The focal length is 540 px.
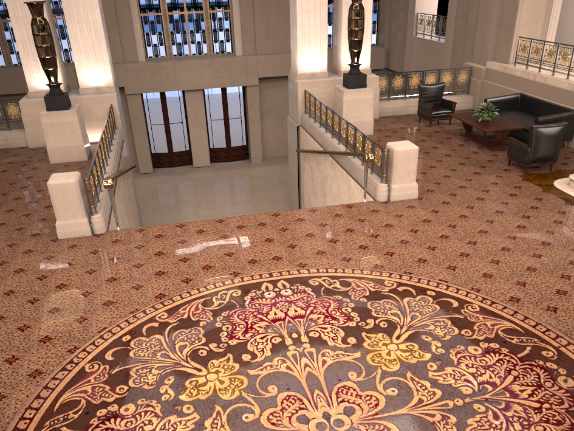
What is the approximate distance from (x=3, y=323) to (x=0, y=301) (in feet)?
1.63

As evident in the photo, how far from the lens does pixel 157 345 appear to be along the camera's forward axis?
16.8 ft

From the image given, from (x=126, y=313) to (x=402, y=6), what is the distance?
15896 mm

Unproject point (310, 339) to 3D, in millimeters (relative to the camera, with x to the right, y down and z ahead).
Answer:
(231, 1207, 5125)

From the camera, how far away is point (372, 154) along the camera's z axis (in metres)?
7.91

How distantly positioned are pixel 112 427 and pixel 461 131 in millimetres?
9944

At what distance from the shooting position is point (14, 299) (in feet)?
19.6

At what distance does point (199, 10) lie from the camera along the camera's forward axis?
1860 centimetres

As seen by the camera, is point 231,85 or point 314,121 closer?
point 314,121

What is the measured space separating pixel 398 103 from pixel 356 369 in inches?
384

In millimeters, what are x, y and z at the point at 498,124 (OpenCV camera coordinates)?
(4073, -1726, 10556)

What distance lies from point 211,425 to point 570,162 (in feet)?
27.6

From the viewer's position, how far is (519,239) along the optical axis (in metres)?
6.98

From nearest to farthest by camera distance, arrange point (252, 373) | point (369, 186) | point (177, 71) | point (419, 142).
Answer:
point (252, 373)
point (369, 186)
point (419, 142)
point (177, 71)

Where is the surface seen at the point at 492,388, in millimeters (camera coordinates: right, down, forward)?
(1750, 1465, 4405)

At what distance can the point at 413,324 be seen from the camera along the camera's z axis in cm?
531

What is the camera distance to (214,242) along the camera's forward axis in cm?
718

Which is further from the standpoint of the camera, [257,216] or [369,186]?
[369,186]

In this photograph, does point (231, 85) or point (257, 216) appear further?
point (231, 85)

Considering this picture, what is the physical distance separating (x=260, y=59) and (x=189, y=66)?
2.37 m

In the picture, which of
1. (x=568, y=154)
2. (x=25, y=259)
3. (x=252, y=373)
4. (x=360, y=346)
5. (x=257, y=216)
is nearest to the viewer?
(x=252, y=373)

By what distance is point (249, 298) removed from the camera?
586 cm

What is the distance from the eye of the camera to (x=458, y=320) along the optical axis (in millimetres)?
5343
